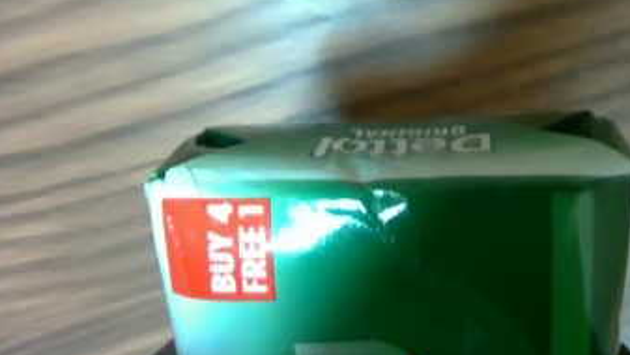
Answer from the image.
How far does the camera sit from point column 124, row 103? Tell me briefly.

Estimated at 13.5 centimeters.

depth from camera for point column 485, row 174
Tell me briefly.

6.1 centimeters from the camera.

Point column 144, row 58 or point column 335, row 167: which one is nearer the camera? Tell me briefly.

Point column 335, row 167 is closest.

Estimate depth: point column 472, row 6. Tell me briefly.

The depth is 11.0 centimeters.

